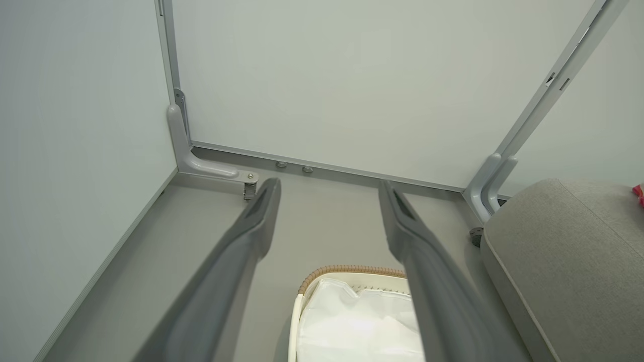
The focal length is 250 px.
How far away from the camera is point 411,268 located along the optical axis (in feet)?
0.256

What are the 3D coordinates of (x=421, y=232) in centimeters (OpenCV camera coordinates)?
(3.3, 1.4, 8.3)

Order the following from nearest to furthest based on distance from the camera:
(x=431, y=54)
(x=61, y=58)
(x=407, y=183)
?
1. (x=61, y=58)
2. (x=431, y=54)
3. (x=407, y=183)

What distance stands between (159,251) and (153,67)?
1.427ft

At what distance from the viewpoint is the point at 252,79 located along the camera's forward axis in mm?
700

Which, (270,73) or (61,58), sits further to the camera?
(270,73)

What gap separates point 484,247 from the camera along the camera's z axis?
2.235 ft

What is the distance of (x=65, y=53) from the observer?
304 mm

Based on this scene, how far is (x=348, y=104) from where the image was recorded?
0.736m

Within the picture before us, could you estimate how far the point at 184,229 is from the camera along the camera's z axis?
0.667 m

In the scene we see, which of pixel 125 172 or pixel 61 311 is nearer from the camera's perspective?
pixel 61 311

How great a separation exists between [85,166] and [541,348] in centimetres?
92.0

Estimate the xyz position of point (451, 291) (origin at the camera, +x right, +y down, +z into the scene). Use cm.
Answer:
(3.3, 2.6, 6.3)

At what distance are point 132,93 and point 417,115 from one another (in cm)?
72.5

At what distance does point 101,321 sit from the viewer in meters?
0.462

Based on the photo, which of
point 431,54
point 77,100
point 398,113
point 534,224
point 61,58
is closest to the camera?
point 61,58

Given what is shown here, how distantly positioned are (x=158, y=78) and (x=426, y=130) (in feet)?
2.463

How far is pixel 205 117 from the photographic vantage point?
0.778 m

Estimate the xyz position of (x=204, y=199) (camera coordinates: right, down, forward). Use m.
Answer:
(-0.373, 0.023, 0.762)

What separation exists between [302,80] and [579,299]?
79.2 centimetres

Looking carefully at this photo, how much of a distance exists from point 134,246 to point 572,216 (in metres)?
1.000

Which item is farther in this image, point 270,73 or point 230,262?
point 270,73

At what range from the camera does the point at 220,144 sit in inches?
32.87
